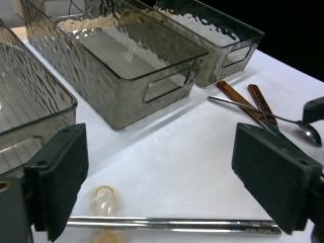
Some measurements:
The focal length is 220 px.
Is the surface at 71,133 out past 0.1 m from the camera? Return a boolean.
false

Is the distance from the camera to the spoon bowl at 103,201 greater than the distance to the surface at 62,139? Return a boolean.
true

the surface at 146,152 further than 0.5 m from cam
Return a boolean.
false

